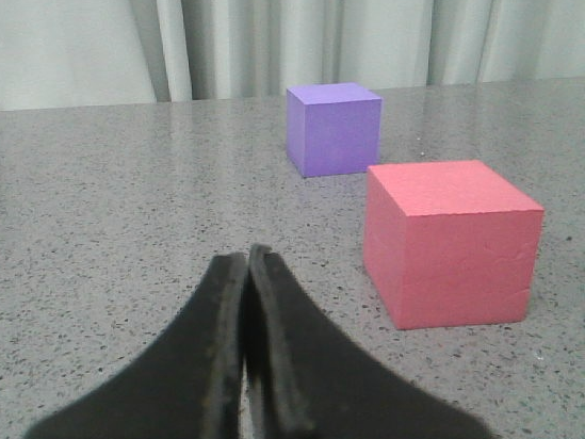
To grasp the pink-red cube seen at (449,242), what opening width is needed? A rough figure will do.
It's about 0.08 metres across.

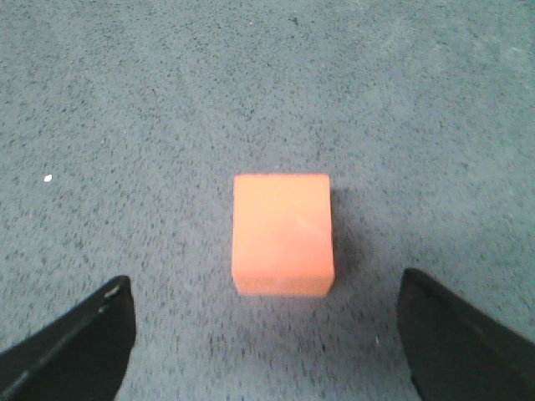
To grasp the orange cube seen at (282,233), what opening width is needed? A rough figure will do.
It's about 0.06 metres across.

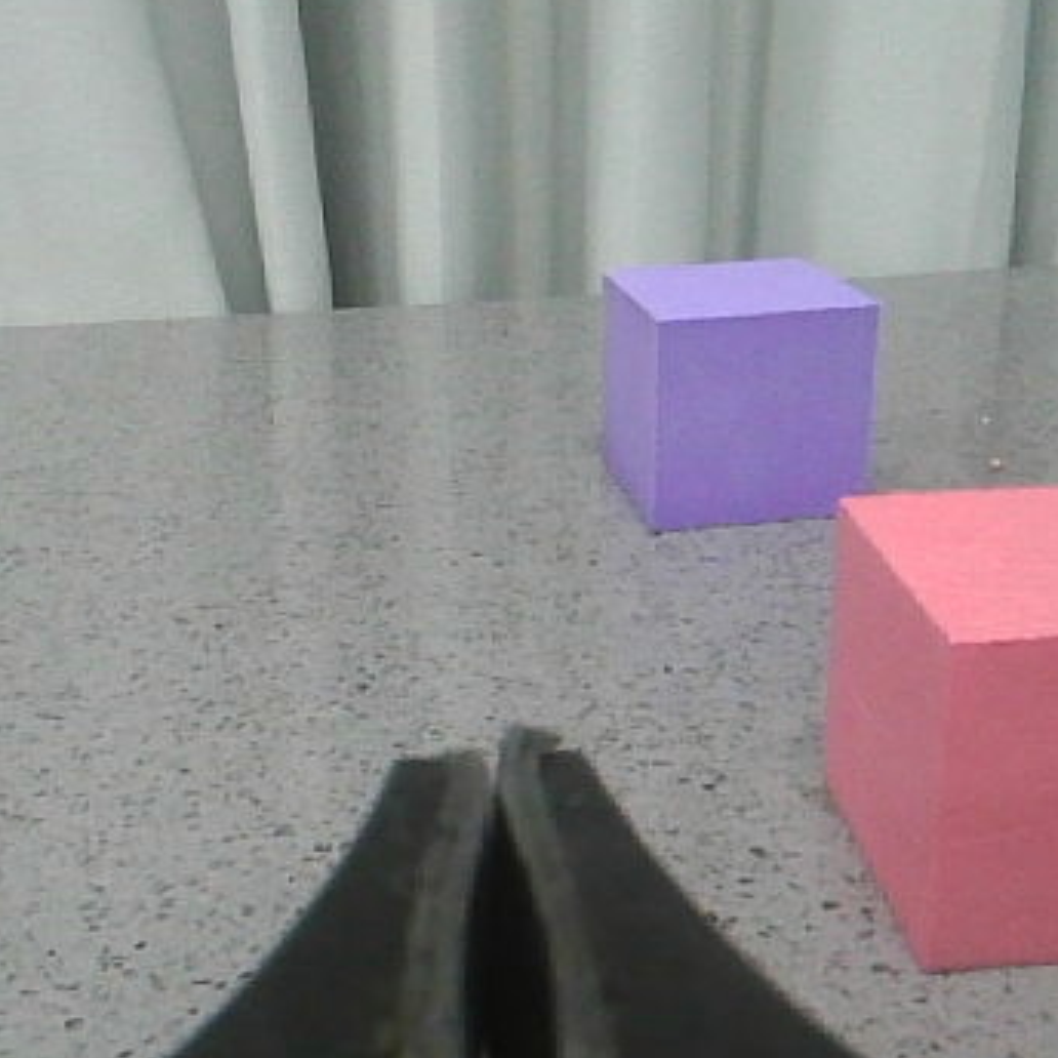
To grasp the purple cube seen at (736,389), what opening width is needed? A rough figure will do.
It's about 0.08 metres across.

